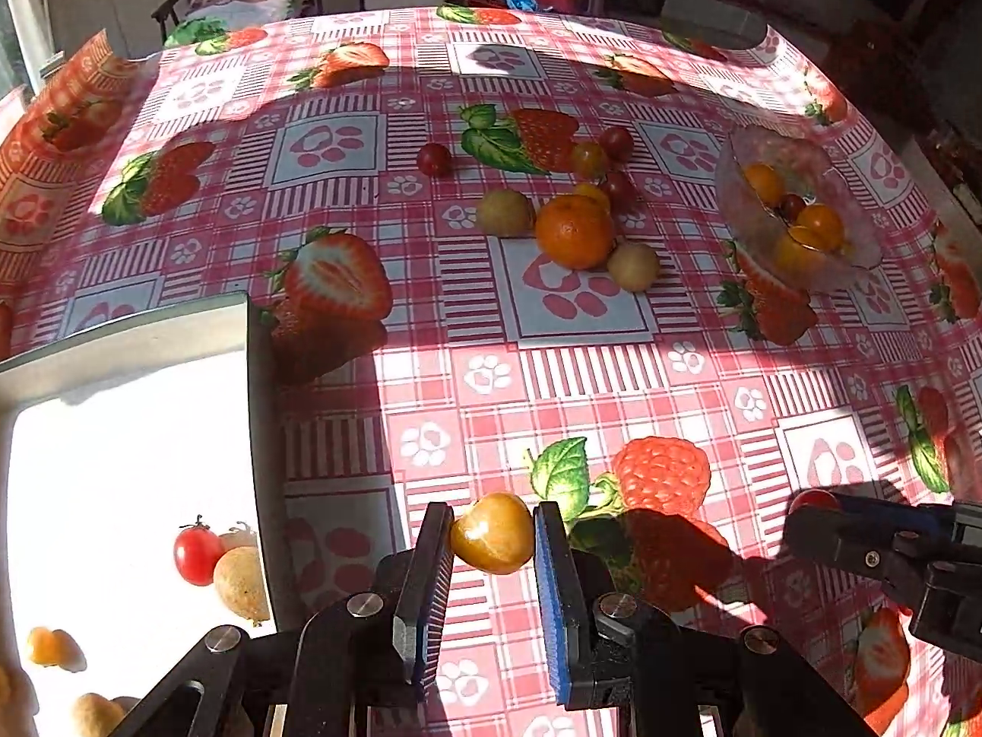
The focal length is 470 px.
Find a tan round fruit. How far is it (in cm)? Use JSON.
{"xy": [495, 536], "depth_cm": 11.2}
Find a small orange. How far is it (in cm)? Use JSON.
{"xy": [574, 231], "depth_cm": 20.7}
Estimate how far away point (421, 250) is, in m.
0.225
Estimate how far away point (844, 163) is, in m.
0.328
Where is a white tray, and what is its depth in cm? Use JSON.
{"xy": [148, 389], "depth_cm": 17.3}
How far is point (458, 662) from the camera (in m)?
0.152
